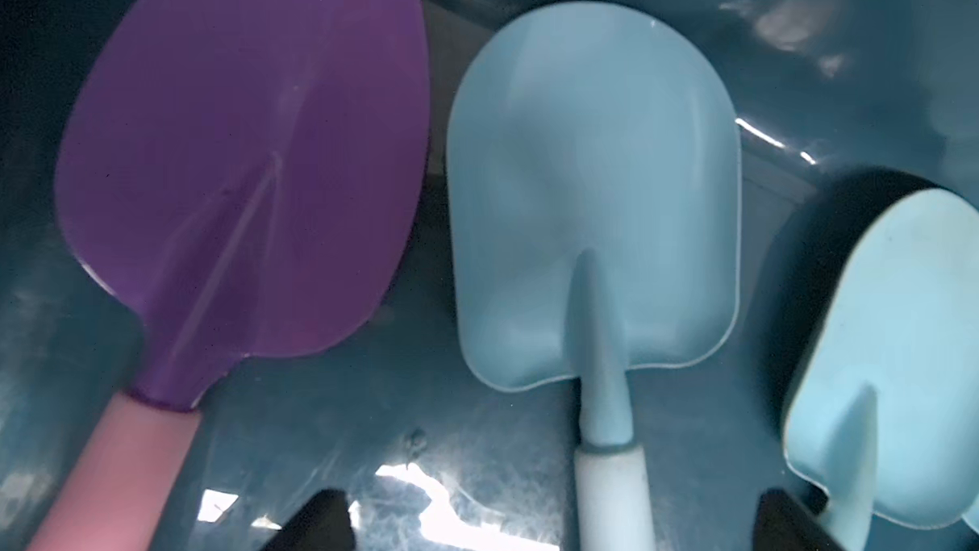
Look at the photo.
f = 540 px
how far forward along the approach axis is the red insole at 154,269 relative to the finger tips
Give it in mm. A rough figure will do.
not visible
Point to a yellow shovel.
not in view
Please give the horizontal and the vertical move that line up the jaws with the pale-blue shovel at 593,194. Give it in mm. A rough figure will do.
right: 10 millimeters, up: 32 millimeters
